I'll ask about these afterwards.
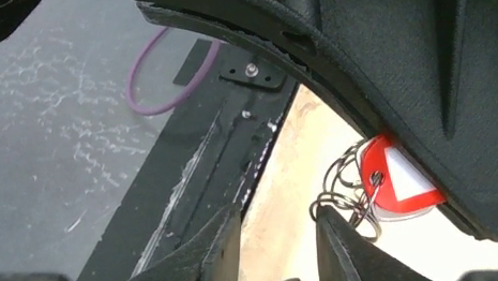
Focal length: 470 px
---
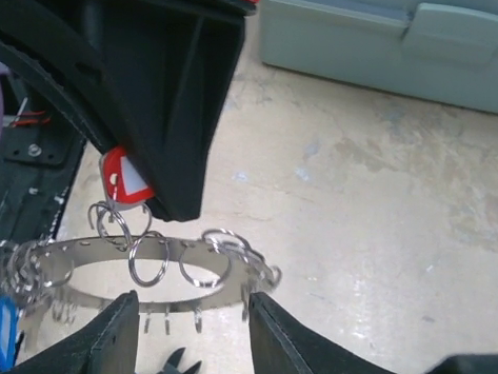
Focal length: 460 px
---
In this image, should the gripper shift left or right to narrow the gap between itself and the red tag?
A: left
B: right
A: left
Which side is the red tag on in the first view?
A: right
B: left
A: right
